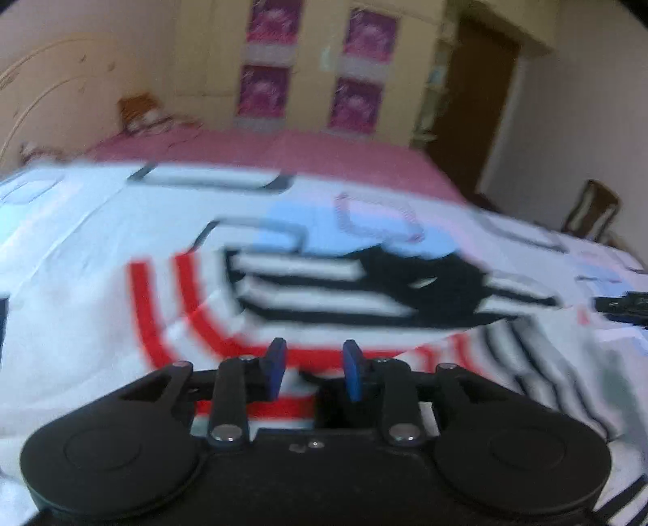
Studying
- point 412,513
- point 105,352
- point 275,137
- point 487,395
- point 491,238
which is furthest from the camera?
point 275,137

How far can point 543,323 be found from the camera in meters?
0.246

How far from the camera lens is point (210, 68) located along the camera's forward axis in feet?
5.739

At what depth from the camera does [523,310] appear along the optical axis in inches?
10.32

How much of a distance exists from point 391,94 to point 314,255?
2343 millimetres

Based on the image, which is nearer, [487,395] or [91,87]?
[487,395]

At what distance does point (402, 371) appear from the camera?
0.090m

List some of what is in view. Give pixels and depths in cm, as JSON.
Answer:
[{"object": "bed", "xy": [81, 243], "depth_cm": 23.2}, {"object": "wardrobe", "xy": [316, 69], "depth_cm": 187.8}, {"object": "small garment", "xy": [324, 291], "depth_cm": 24.2}]

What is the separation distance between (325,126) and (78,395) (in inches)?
94.38

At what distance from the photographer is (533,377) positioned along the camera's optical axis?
0.190 m

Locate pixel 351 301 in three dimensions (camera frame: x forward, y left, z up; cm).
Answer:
(23.9, -2.7, -2.1)

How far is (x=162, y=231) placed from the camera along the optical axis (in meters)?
0.272

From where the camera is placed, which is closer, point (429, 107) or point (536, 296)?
point (536, 296)

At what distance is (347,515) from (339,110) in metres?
2.451

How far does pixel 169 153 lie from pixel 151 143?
0.171 m

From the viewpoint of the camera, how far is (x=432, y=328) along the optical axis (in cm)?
22.8

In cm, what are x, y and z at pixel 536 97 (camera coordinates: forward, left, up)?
(197.4, -215.5, 174.4)

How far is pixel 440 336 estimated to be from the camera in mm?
222
